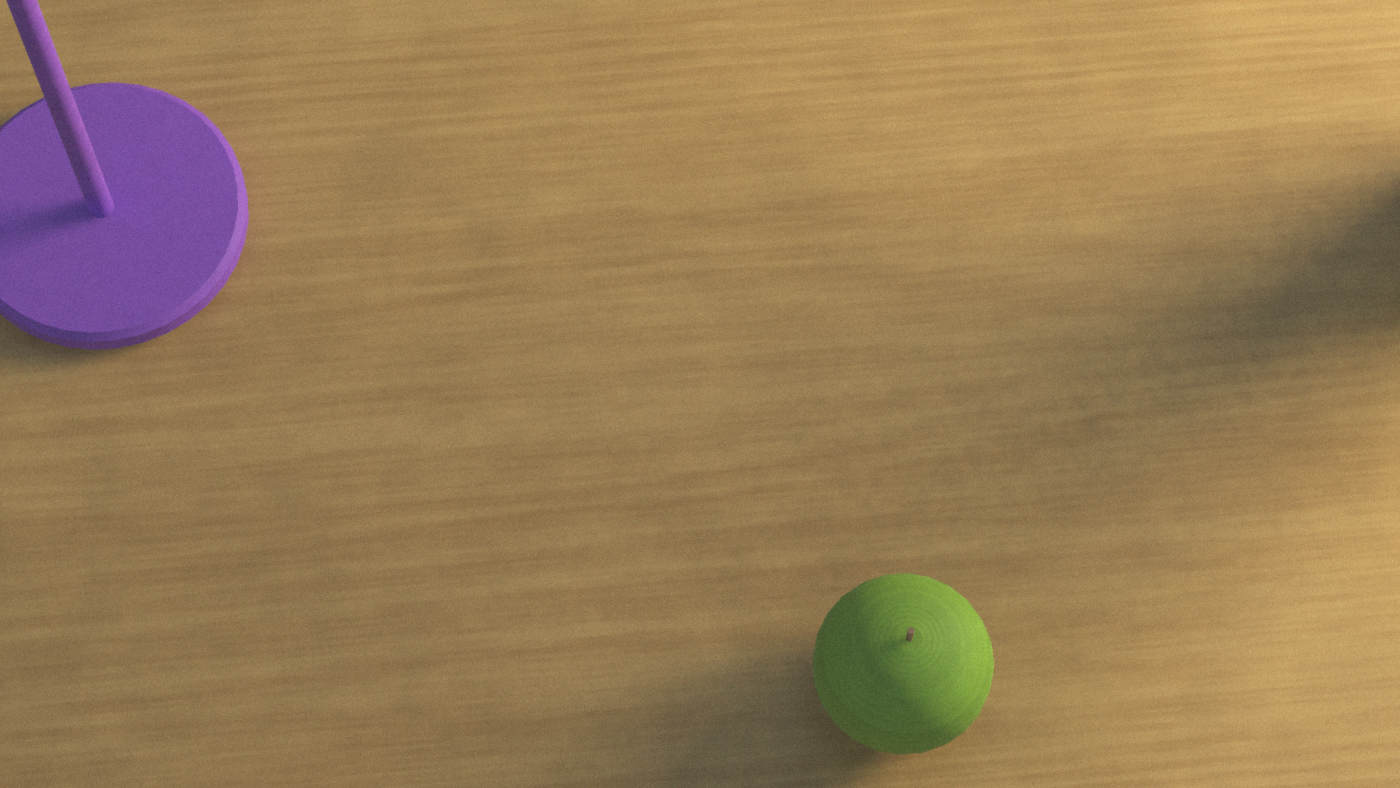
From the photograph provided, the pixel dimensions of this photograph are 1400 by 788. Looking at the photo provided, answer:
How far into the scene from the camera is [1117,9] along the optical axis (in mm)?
1346

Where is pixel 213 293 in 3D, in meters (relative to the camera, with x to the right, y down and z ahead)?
(-0.200, -0.041, 1.284)

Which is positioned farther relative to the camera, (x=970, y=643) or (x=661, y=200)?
(x=661, y=200)

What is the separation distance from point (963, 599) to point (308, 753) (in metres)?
0.262

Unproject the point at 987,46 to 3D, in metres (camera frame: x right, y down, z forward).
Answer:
(0.124, -0.149, 1.338)

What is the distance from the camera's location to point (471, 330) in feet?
4.218

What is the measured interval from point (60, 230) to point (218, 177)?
6.8cm

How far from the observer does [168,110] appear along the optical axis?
1.307 meters

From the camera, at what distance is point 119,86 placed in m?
1.310

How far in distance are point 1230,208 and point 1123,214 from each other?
0.149 feet

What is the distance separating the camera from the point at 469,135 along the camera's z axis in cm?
131.9

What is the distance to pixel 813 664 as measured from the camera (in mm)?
1199

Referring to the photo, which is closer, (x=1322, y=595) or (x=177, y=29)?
(x=1322, y=595)

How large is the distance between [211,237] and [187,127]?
0.052 meters

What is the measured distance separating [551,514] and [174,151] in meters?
0.223

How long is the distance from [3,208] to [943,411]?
0.397 metres

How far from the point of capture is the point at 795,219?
4.286 feet

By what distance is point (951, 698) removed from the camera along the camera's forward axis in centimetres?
117.2

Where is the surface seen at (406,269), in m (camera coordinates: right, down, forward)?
(-0.122, -0.052, 1.296)

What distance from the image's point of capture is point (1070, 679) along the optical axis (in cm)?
123.3
